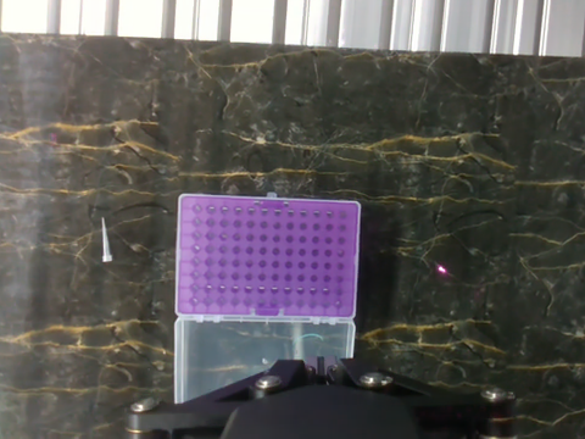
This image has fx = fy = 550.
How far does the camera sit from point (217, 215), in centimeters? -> 37.0 cm
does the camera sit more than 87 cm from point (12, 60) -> No
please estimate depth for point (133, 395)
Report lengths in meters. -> 0.422 m
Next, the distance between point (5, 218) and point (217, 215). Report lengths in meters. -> 0.160 m
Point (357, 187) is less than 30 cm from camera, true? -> No
